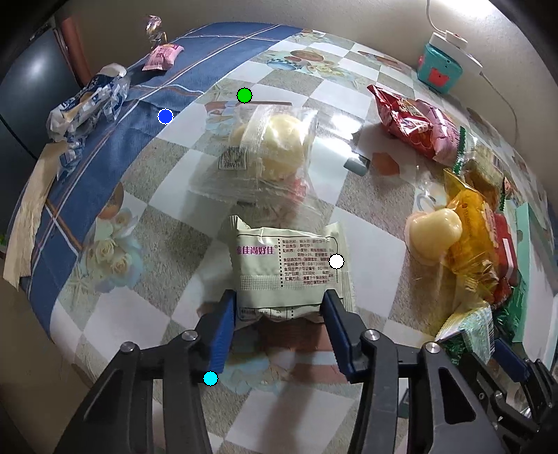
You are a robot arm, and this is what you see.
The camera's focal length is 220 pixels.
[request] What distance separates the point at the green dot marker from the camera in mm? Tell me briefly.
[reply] Depth: 191 mm.
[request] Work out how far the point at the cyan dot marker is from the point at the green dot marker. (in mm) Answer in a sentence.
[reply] They're about 243 mm apart.
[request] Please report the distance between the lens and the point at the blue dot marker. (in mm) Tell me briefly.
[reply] Estimated at 178 mm.
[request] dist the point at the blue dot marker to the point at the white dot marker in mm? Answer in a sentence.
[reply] It comes to 219 mm.
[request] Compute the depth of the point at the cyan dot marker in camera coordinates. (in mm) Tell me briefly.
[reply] Depth: 62 mm.
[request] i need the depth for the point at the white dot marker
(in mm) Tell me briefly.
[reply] Around 122 mm.
